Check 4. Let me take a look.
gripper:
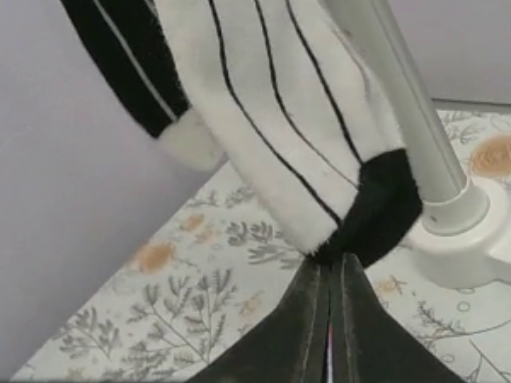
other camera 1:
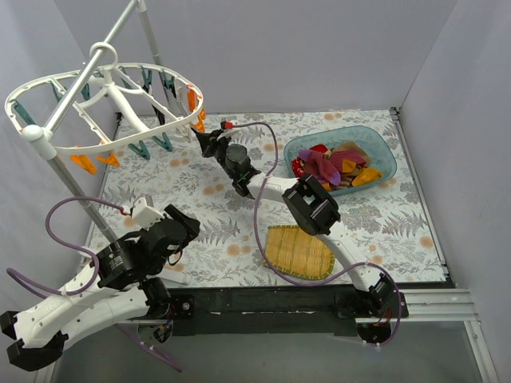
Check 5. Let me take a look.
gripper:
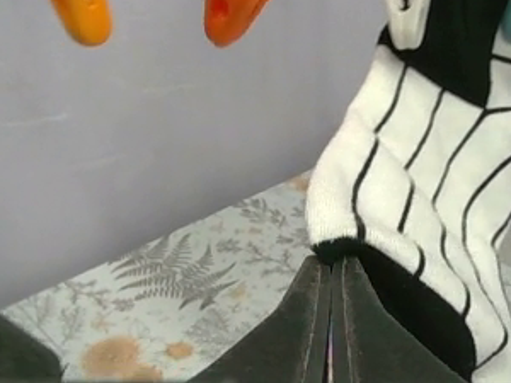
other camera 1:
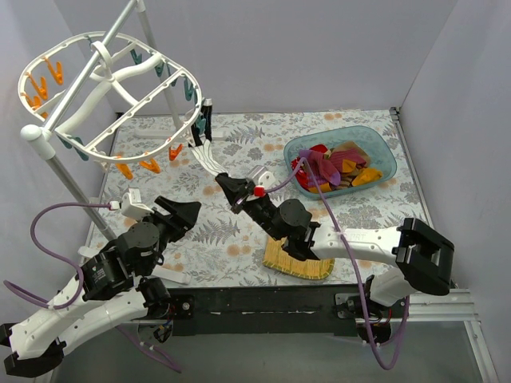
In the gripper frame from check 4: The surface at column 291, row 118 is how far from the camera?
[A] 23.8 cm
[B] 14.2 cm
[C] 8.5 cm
[B]
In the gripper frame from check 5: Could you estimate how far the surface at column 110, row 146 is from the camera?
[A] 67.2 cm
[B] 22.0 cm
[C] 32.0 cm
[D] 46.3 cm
[A]
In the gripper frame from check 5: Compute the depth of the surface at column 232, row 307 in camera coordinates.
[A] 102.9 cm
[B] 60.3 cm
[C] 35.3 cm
[B]
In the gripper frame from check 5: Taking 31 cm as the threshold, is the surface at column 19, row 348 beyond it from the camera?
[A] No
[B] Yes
[A]
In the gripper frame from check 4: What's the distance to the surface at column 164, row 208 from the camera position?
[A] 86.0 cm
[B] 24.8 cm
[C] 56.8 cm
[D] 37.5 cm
[C]
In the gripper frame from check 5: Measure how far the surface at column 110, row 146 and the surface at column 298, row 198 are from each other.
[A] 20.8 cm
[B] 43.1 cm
[A]
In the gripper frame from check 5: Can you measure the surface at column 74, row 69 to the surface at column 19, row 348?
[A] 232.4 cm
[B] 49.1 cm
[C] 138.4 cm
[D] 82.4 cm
[B]
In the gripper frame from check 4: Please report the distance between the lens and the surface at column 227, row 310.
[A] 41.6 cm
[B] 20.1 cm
[A]
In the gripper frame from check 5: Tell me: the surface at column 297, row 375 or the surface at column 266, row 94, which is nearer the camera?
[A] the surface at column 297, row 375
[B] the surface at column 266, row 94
[A]
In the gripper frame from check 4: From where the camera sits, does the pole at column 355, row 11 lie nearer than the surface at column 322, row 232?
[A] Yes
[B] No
[B]
